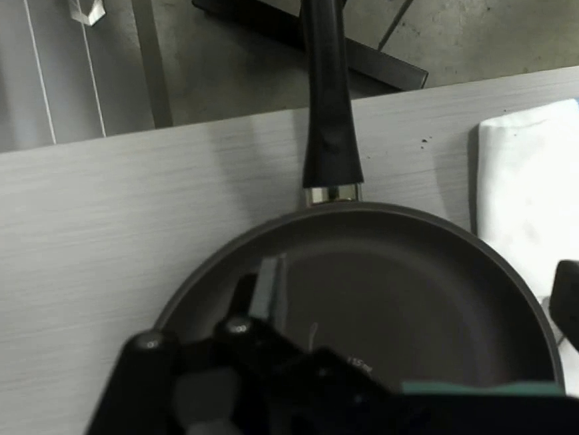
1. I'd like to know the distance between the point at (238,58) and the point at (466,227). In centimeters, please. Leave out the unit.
94.6
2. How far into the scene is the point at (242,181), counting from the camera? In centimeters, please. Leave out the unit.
40.0
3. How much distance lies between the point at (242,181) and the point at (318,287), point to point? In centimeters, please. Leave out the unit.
10.6
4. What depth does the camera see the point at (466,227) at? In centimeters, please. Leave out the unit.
40.3
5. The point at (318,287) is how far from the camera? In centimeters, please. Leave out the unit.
39.3
